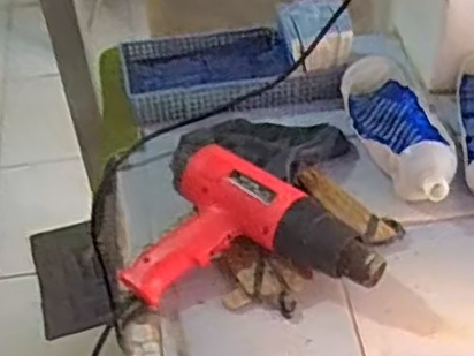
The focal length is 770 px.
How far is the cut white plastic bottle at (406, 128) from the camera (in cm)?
96.2
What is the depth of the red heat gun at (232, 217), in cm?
83.4
